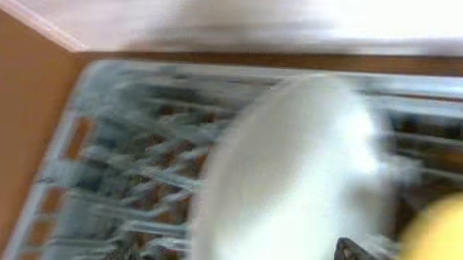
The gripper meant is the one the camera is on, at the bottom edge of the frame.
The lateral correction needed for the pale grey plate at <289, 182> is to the right.
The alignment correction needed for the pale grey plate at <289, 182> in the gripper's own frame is 1.3 inches right and 1.9 inches down.
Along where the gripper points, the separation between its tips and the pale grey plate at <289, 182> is 4.6 inches.
